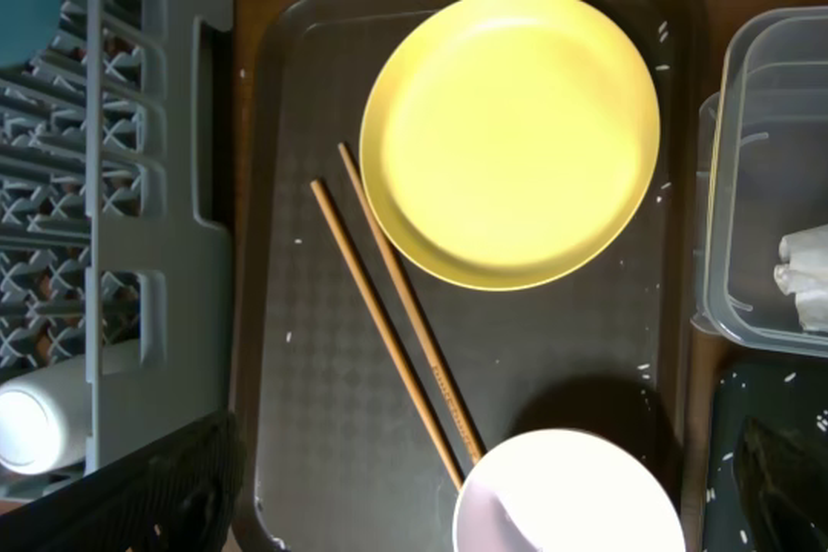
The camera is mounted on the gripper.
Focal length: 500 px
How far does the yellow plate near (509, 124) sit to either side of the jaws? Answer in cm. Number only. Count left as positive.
-1.5
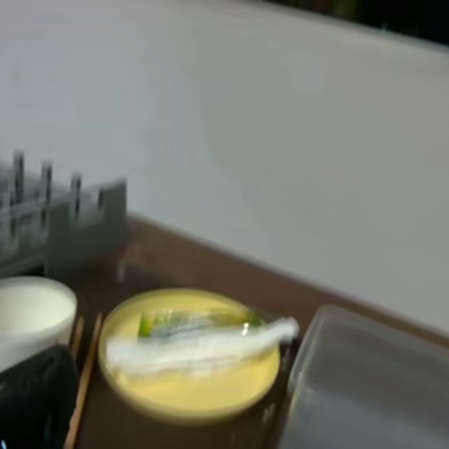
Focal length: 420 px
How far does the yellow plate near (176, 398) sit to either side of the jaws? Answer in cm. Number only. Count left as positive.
9.6
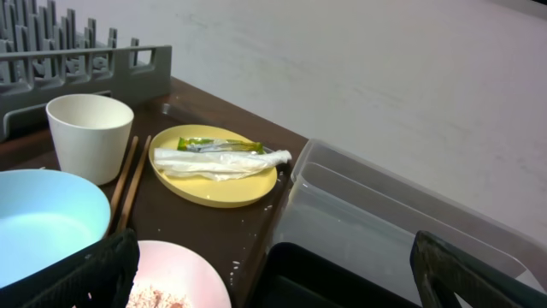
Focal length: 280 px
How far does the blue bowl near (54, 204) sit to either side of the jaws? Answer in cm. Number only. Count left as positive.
21.0
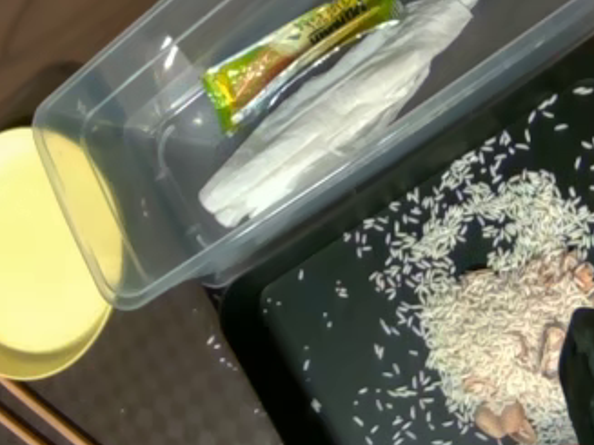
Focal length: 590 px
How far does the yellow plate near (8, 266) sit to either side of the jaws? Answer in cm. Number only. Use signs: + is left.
20.3
